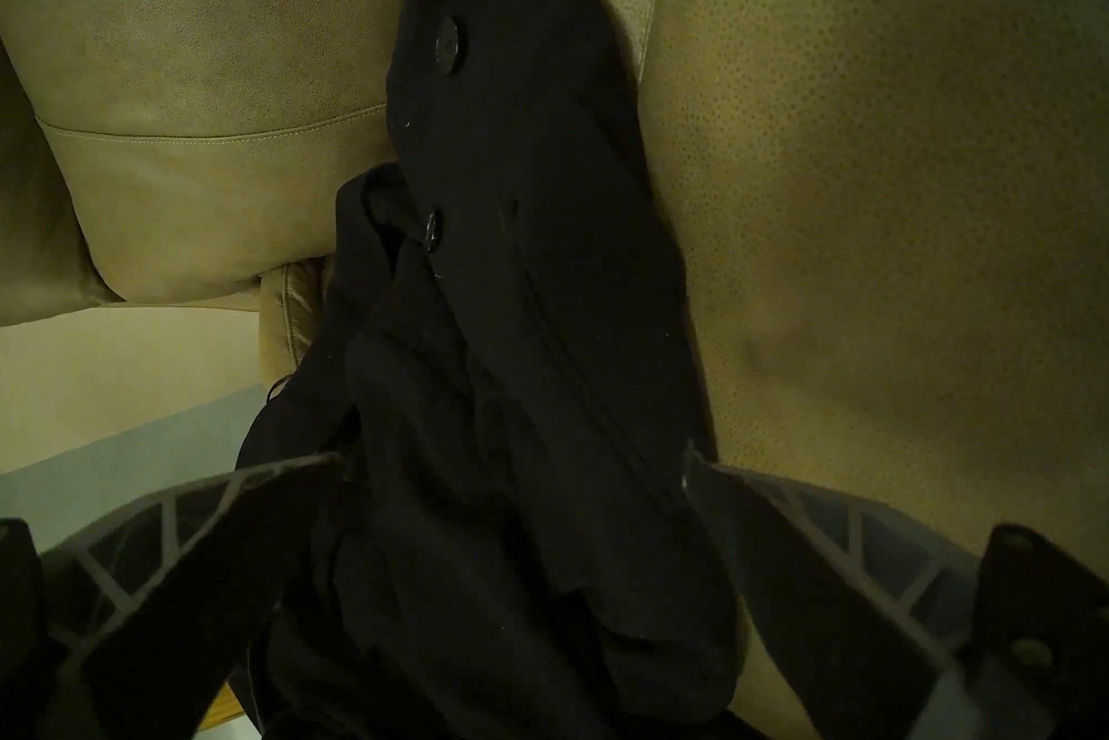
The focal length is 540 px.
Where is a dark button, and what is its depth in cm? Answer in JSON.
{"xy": [452, 40], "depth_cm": 20.6}
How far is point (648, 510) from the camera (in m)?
0.186
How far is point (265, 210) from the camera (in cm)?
47.0
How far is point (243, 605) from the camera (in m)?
0.082
